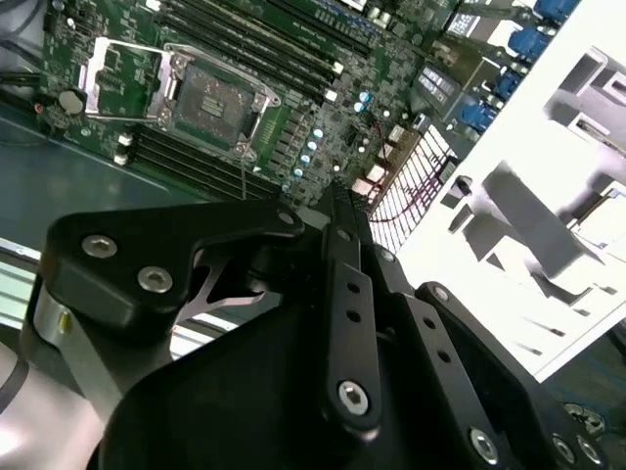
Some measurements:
The camera sees the spot at pixel [139, 153] at a depth of three hundred fifty-eight millimetres.
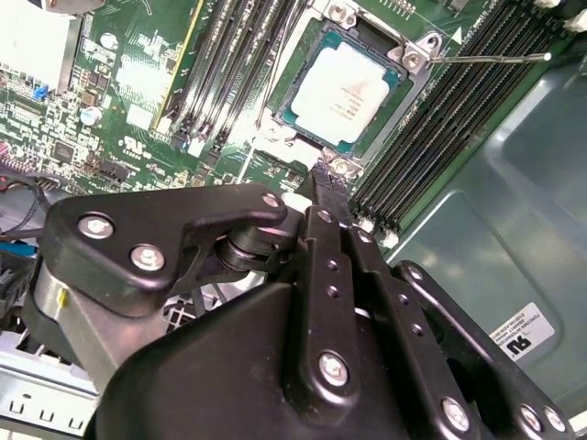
The camera sees the spot at pixel [116, 303] at a depth of sixty-seven millimetres.
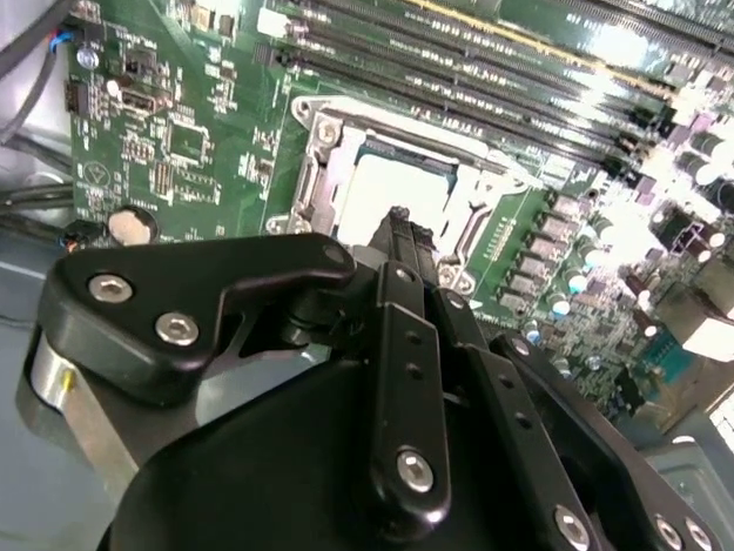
The camera sees the spot at pixel [328, 101] at a depth of one hundred eighty-four millimetres.
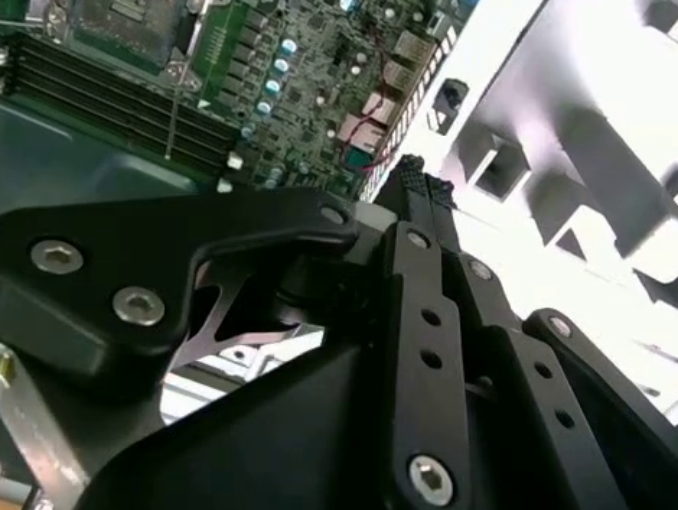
The camera sees the spot at pixel [309, 100] at a depth of three hundred forty-nine millimetres.
